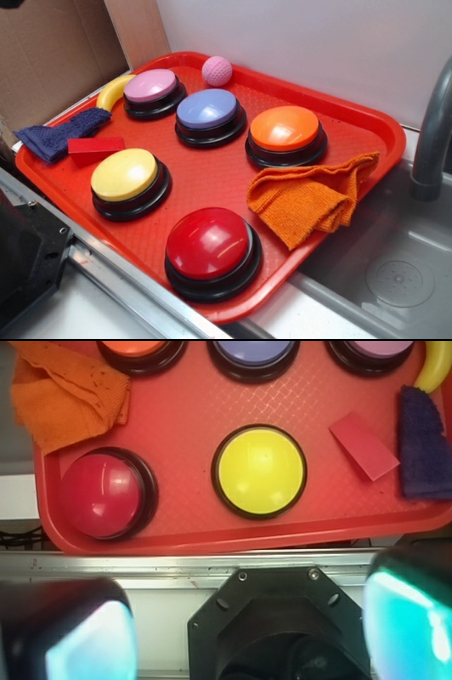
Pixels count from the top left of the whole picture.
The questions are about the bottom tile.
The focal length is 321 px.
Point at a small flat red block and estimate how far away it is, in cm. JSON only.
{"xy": [365, 444], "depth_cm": 29.3}
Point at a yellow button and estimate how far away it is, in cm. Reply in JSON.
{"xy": [258, 469], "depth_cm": 27.1}
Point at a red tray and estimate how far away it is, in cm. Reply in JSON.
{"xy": [200, 403], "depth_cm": 30.9}
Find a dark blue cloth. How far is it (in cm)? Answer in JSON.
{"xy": [434, 448], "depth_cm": 28.9}
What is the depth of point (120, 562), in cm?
30.1
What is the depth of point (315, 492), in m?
0.31
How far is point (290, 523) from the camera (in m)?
0.30
